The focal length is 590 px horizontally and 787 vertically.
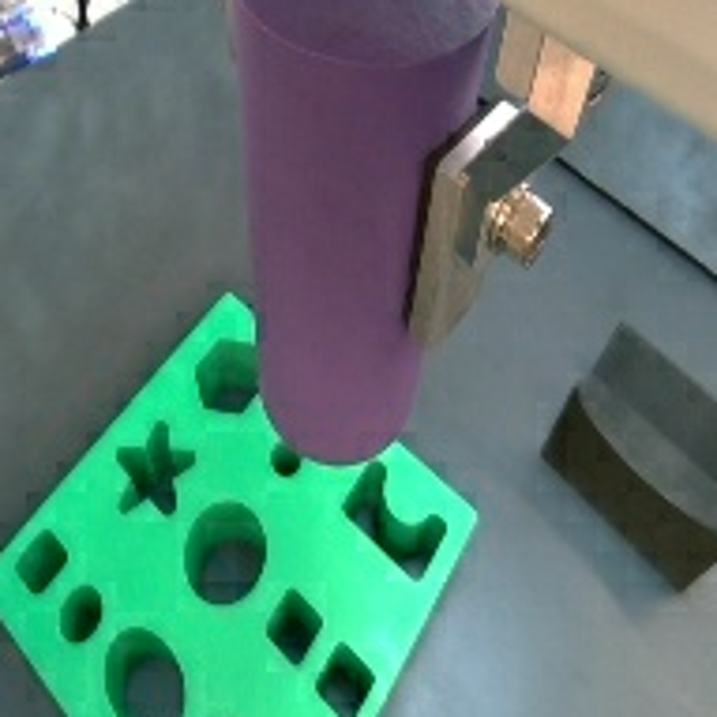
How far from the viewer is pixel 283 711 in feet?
1.113

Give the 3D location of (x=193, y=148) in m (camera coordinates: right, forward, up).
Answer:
(-0.138, 0.482, 0.132)

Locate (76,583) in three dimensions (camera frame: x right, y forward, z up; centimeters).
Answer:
(-17.8, 36.0, -10.7)

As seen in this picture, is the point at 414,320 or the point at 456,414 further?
the point at 456,414

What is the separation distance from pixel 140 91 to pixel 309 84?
0.408 metres

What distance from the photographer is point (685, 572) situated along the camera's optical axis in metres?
0.430

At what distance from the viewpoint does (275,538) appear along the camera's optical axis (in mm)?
384

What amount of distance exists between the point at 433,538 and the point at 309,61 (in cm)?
35.0

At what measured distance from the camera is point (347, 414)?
15.1cm

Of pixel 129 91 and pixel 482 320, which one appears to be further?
pixel 482 320

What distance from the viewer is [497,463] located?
1.570ft

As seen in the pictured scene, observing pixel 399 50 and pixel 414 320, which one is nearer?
pixel 399 50

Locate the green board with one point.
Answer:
(223, 598)

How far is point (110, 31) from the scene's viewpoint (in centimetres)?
43.3

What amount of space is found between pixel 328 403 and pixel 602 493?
14.40 inches

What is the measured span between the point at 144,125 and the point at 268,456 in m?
0.223

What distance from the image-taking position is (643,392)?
1.626 feet

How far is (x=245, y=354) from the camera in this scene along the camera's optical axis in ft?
1.510
